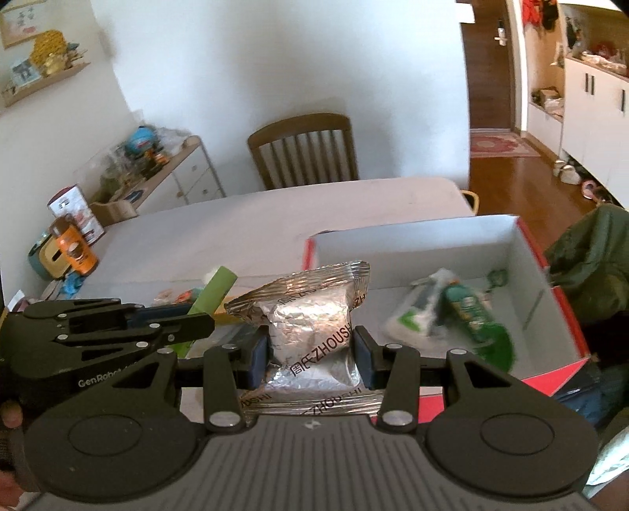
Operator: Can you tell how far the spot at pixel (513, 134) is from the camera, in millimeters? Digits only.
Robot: 2209
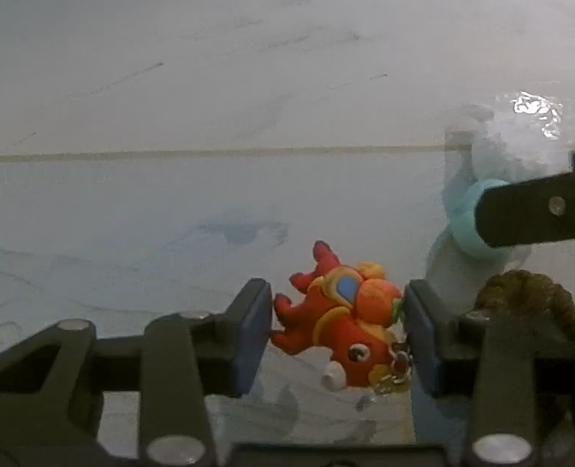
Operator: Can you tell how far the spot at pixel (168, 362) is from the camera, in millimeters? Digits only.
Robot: 86
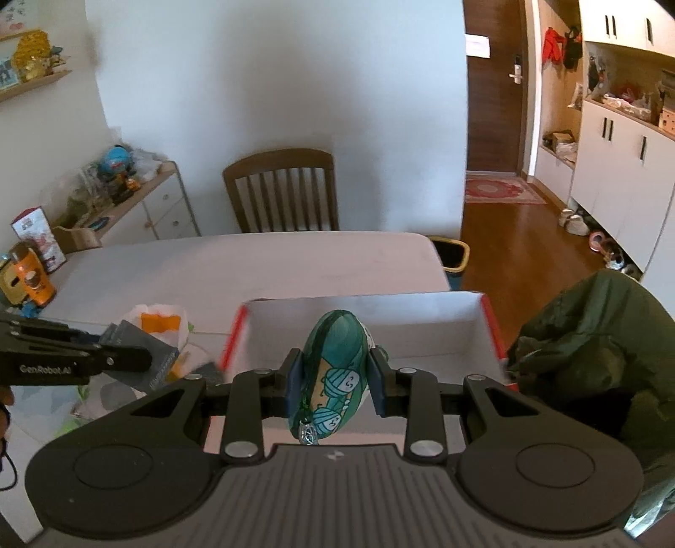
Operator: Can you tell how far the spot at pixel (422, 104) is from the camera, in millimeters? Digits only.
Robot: 957
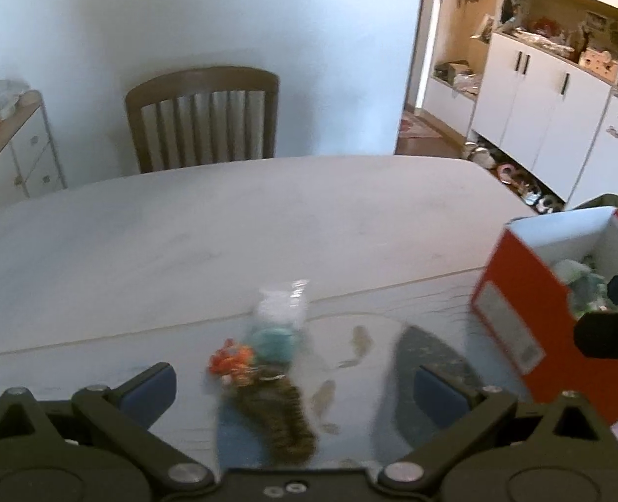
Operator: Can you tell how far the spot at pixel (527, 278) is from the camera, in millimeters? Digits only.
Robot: 279
